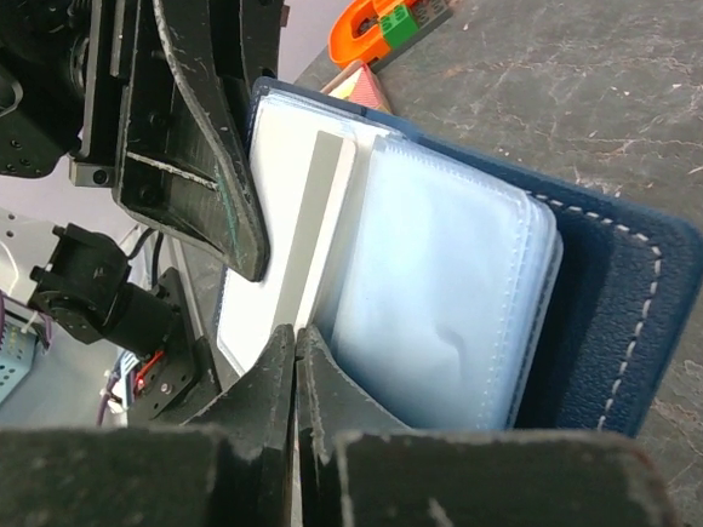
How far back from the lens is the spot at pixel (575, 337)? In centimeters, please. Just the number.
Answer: 10.4
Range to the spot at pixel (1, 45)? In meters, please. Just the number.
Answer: 0.246
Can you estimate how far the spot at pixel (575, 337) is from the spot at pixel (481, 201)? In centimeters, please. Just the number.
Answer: 3.2
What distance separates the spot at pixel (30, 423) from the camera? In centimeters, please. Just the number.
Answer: 65.3
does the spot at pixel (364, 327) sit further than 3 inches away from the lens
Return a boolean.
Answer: true
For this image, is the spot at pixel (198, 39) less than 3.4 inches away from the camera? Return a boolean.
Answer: false
